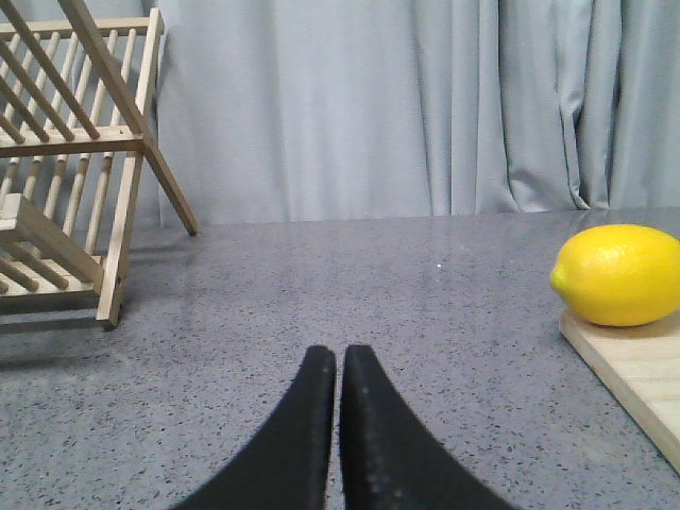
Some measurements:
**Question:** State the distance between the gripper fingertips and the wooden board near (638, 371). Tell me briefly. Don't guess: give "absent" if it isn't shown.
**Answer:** The gap between the jaw tips and the wooden board near (638, 371) is about 24.5 centimeters.

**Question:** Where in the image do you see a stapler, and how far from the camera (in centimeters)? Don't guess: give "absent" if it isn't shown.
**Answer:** absent

